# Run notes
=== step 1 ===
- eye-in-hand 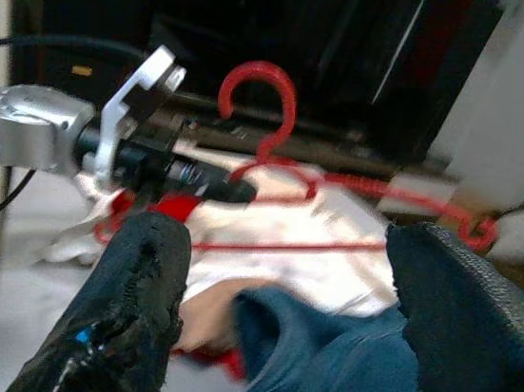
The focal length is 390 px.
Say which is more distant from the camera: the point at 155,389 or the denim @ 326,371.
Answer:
The denim @ 326,371 is further.
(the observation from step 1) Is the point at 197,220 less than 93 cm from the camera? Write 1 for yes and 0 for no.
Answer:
1
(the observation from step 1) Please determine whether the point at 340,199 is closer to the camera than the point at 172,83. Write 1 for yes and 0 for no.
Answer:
0
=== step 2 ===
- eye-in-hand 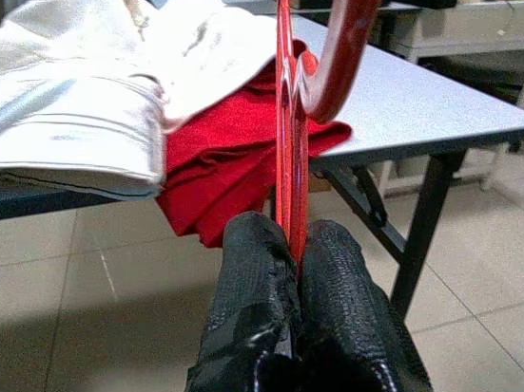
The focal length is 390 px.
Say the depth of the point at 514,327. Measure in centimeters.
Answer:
Roughly 97.1 cm from the viewpoint.
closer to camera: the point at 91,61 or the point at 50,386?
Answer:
The point at 91,61 is nearer.
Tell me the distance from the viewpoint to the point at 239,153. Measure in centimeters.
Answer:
Looks like 29.9 cm.
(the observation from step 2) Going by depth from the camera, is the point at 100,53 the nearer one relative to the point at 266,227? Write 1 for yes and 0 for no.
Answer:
0
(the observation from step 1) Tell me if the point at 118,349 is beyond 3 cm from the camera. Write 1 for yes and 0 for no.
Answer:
1
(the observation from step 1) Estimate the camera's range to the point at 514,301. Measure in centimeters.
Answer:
Close to 6.4 cm.
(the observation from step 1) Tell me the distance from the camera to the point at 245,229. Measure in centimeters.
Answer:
Roughly 42.5 cm.
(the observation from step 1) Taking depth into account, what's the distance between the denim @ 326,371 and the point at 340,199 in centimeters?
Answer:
roughly 55.5 cm
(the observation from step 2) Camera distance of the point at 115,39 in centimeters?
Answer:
About 40.2 cm.
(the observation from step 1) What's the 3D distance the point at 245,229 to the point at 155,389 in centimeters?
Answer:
Somewhere around 35.6 cm.
